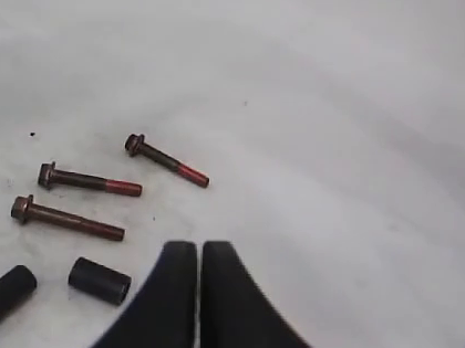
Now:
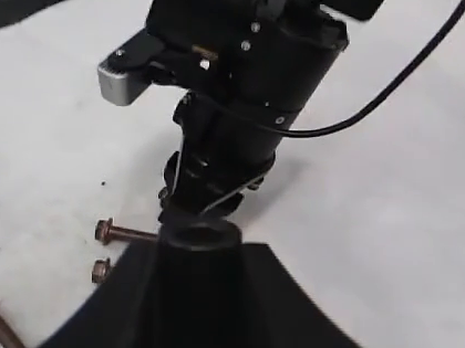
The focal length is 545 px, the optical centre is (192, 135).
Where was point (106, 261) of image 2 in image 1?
[29, 197]
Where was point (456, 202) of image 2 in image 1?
[371, 186]
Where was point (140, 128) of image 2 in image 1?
[75, 93]
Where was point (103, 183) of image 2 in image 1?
[32, 134]
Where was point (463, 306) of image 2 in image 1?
[373, 269]
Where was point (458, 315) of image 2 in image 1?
[368, 276]
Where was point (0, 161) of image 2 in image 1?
out of view
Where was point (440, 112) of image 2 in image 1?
[360, 114]
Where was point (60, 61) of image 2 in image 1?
out of view
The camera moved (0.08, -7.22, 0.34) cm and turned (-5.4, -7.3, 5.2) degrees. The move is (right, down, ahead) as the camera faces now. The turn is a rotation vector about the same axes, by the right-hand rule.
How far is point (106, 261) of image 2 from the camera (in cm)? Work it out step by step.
In image 1: (29, 197)
Lens distortion: small
Corrected for the turn = (29, 197) rotated by (5.4, 7.3, -5.2) degrees = (107, 155)
Shift in y = 155 - 261 = -106 px
Pixels from centre = 155 - 135 = 20 px
Depth = (focal length · move down - pixels from centre · move ahead) / shift = (545 · (-7.22) - 20 · 0.34) / (-106) = (-3934.9 - 6.8) / (-106) = -3941.7 / (-106) = 37.2 cm
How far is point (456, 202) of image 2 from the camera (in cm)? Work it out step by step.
In image 1: (371, 186)
Lens distortion: small
Corrected for the turn = (371, 186) rotated by (5.4, 7.3, -5.2) degrees = (453, 115)
Shift in y = 115 - 202 = -87 px
Pixels from centre = 115 - 135 = -20 px
Depth = (focal length · move down - pixels from centre · move ahead) / shift = (545 · (-7.22) - (-20) · 0.34) / (-87) = (-3934.9 - (-6.8)) / (-87) = -3928.1 / (-87) = 45.2 cm
